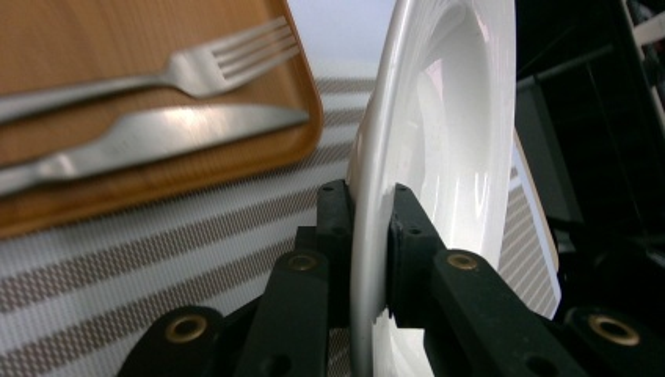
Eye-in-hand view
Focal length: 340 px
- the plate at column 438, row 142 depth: 18.2 cm.
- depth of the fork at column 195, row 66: 16.3 cm.
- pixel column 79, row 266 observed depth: 12.2 cm.
